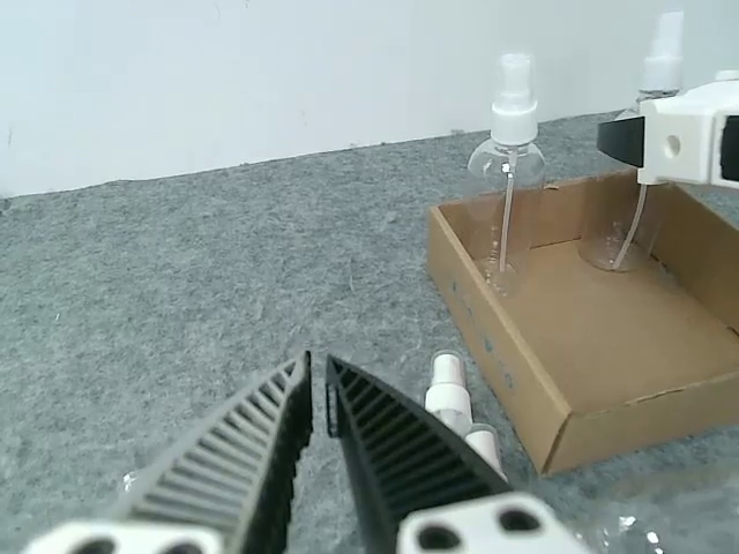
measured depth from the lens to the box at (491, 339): 12.7 in
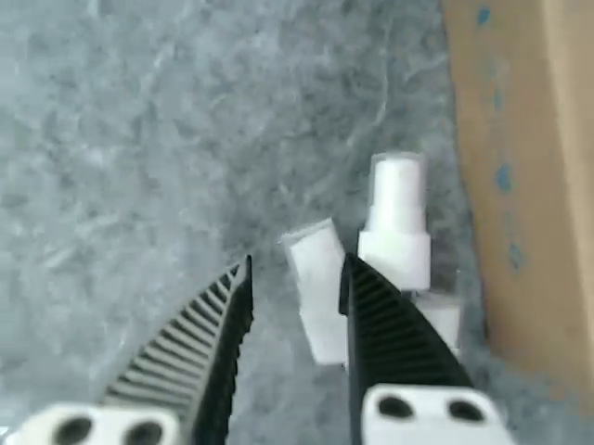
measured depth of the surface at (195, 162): 6.2 in
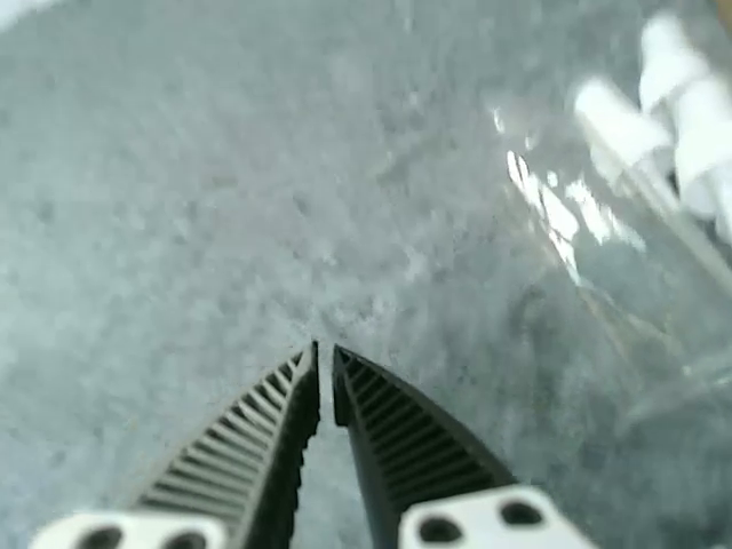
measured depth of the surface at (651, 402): 5.8 in
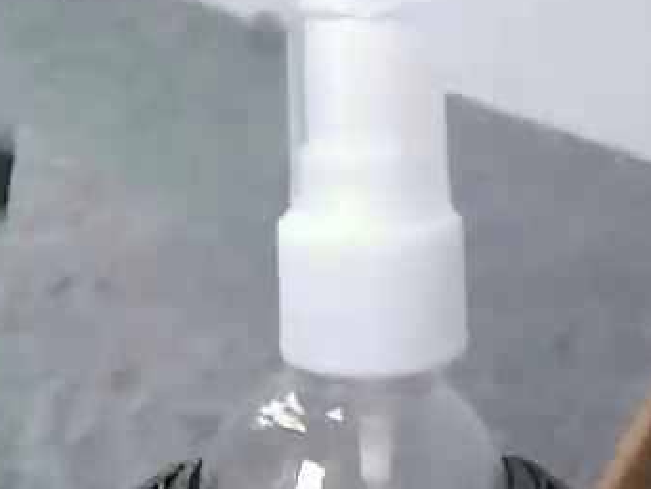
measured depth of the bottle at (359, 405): 4.3 in
